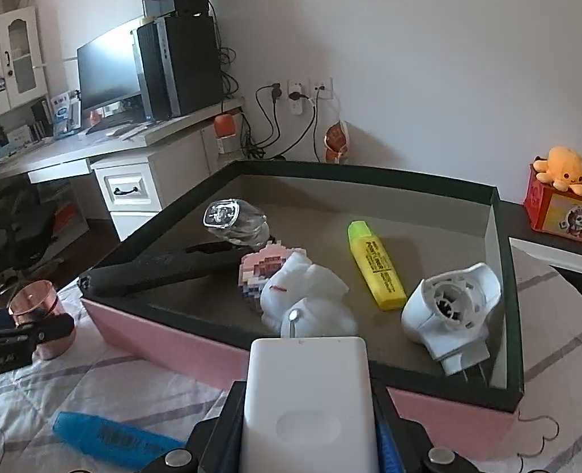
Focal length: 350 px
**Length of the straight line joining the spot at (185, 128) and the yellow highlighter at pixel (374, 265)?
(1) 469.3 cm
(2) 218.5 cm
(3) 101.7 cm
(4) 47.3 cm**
(3)

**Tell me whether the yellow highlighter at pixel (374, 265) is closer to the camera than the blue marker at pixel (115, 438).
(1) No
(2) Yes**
(1)

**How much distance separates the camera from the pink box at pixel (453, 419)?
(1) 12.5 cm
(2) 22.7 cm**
(1)

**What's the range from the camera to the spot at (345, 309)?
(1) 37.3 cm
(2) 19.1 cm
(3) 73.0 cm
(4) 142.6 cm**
(2)

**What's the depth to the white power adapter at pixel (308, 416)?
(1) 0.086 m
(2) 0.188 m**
(1)

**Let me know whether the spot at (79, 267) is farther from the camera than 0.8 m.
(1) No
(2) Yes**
(2)

